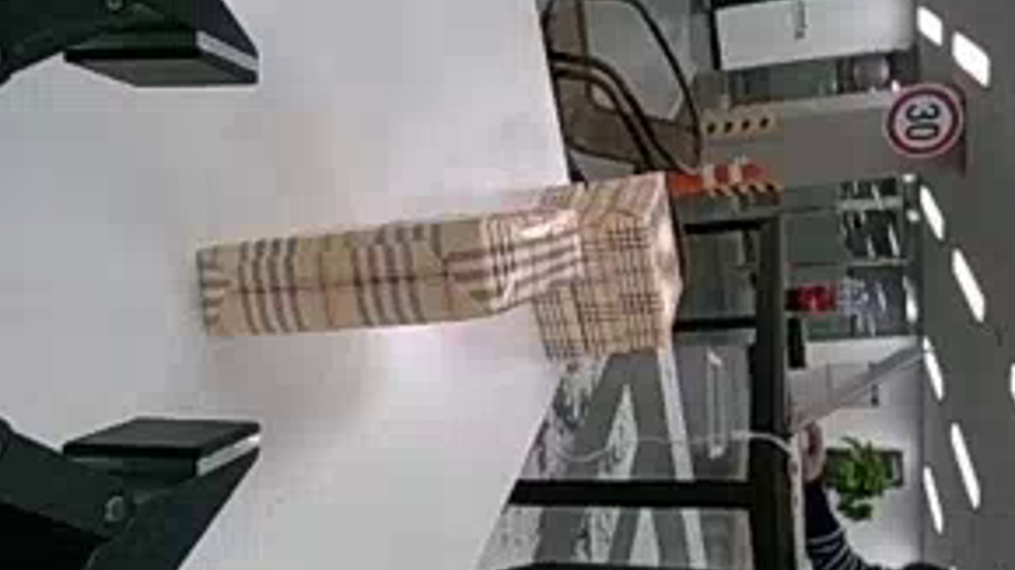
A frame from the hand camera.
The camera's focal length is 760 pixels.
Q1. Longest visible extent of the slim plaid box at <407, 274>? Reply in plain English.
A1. around 14.0 cm

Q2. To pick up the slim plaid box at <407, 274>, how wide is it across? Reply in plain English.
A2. Around 3.0 cm, I'd say.

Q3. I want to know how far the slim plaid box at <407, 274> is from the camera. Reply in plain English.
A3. The depth is 23.2 cm.

